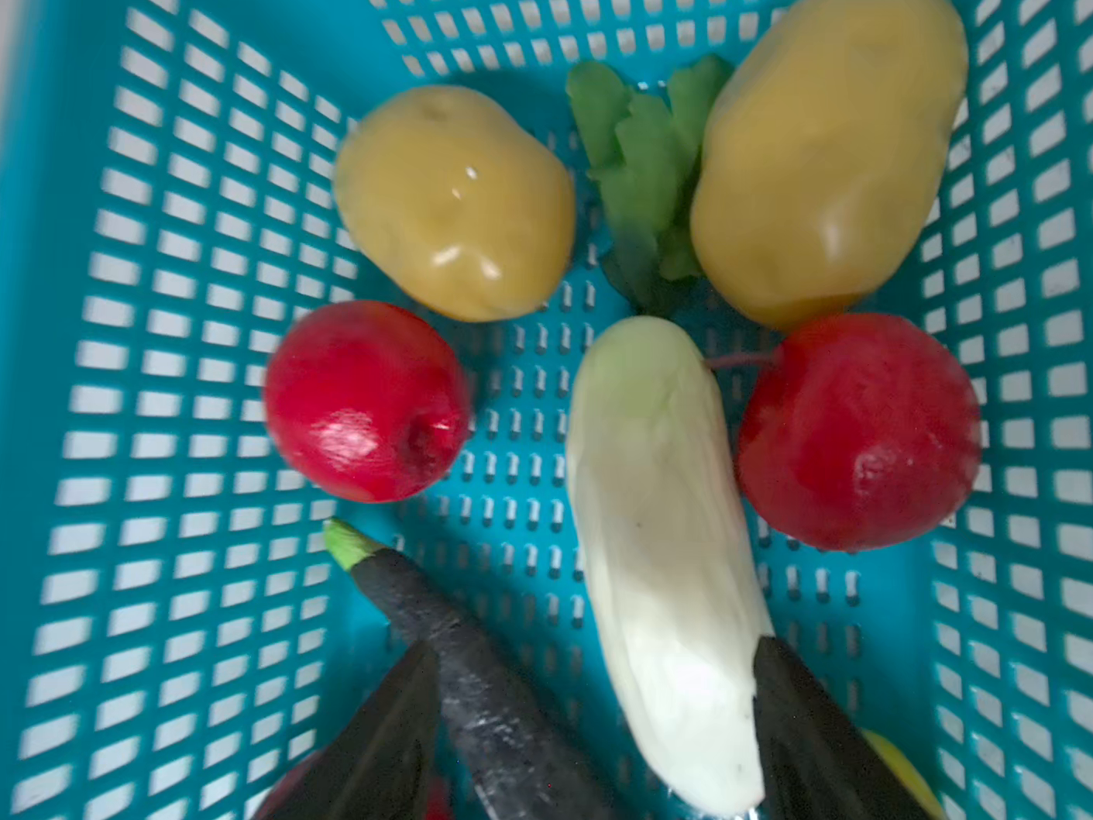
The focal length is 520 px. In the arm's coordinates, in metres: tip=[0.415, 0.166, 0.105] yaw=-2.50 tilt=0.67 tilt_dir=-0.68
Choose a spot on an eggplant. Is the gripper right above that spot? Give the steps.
Eggplant: pixel (477, 670)
Spot straight below the gripper: (622, 609)
Offset right in the image ≈ -0.049 m
Offset up in the image ≈ -0.023 m
Image right, in the arm's axes = (cos(yaw), sin(yaw)) = (cos(-2.50), sin(-2.50)) = (-0.801, -0.598)
Image up, in the arm's axes = (-sin(yaw), cos(yaw)) = (0.598, -0.801)
Move = offset right · image right + offset up · image up = -0.049 · (-0.801, -0.598) + (-0.023) · (0.598, -0.801) = (0.025, 0.048) m
Goal = tip + move = (0.415, 0.166) + (0.025, 0.048) = (0.440, 0.214) m
Length of the move = √(0.025² + 0.048²) = 0.054 m
Lined up (within 0.02 m)? 0.054 ≥ 0.02, so no
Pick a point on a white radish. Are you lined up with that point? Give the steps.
White radish: pixel (663, 565)
Spot straight below the gripper: (622, 609)
Offset right in the image ≈ 0.011 m
Offset up in the image ≈ 0.012 m
Image right, in the arm's axes = (cos(yaw), sin(yaw)) = (cos(-2.50), sin(-2.50)) = (-0.801, -0.598)
Image up, in the arm's axes = (-sin(yaw), cos(yaw)) = (0.598, -0.801)
Move = offset right · image right + offset up · image up = 0.011 · (-0.801, -0.598) + 0.012 · (0.598, -0.801) = (-0.002, -0.016) m
Goal = tip + move = (0.415, 0.166) + (-0.002, -0.016) = (0.413, 0.150) m
Length of the move = √((-0.002)² + (-0.016)²) = 0.016 m
Lined up (within 0.02 m)? 0.016 < 0.02, so yes
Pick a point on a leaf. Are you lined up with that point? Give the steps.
Leaf: pixel (645, 171)
Spot straight below the gripper: (622, 609)
Offset right in the image ≈ 0.009 m
Offset up in the image ≈ 0.123 m
Image right, in the arm's axes = (cos(yaw), sin(yaw)) = (cos(-2.50), sin(-2.50)) = (-0.801, -0.598)
Image up, in the arm's axes = (-sin(yaw), cos(yaw)) = (0.598, -0.801)
Move = offset right · image right + offset up · image up = 0.009 · (-0.801, -0.598) + 0.123 · (0.598, -0.801) = (0.066, -0.104) m
Goal = tip + move = (0.415, 0.166) + (0.066, -0.104) = (0.481, 0.062) m
Length of the move = √(0.066² + (-0.104)²) = 0.123 m
Lined up (within 0.02 m)? 0.123 ≥ 0.02, so no
